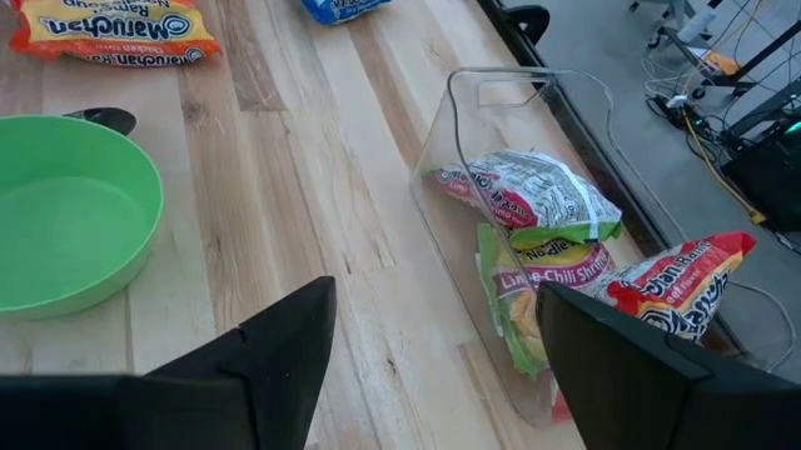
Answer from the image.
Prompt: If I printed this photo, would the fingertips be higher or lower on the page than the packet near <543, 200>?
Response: The fingertips are lower in the photo.

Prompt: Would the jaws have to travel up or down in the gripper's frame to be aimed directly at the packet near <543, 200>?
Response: Shift down.

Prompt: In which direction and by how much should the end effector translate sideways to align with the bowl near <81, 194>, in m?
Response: 0.217 metres to the left or so.

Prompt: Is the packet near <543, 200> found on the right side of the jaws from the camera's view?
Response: yes

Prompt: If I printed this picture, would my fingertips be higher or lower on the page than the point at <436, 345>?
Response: The fingertips are higher in the picture.

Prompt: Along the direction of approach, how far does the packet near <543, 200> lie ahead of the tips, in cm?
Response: The packet near <543, 200> is 18.1 centimetres ahead.

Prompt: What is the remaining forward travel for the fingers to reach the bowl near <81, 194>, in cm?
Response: 15.5 centimetres from the fingertips.

